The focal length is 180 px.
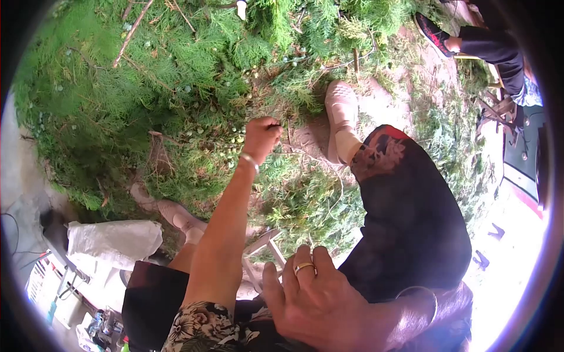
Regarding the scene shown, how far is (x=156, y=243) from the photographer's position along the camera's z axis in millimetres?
538

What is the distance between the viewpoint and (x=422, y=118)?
0.467 m

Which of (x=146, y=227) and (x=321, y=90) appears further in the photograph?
(x=146, y=227)

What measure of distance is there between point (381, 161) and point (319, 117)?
0.234 meters

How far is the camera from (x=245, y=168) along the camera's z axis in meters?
0.333

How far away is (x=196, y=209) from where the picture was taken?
54.0 cm

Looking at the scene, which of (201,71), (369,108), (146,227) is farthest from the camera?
(146,227)

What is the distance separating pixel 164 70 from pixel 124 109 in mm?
150

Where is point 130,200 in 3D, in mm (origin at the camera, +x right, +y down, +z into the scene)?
(-545, 118, 517)

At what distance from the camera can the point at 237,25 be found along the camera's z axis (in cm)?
29.2

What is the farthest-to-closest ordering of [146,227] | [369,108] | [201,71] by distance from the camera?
[146,227], [369,108], [201,71]

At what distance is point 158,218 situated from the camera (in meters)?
0.556

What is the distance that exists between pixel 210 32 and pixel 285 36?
0.530 feet

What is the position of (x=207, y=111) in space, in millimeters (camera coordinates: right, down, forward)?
(-170, -146, 424)

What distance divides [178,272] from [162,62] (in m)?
0.441

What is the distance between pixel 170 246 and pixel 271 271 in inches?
25.04

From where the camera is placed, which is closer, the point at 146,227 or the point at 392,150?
the point at 392,150

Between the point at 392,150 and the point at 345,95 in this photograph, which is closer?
the point at 392,150

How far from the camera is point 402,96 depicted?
1.484ft

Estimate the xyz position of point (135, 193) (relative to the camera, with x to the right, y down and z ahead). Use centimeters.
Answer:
(-50.9, 9.1, 51.7)

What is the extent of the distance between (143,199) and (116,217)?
230 millimetres

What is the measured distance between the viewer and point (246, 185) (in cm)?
32.4

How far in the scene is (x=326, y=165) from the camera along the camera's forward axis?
509mm
